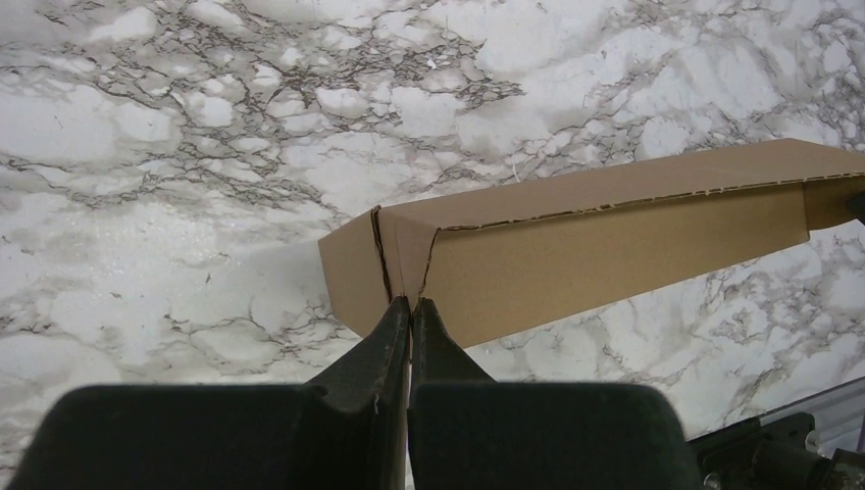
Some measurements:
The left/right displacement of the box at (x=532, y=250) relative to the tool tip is 5.3 cm to the right.
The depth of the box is 20.8 cm.
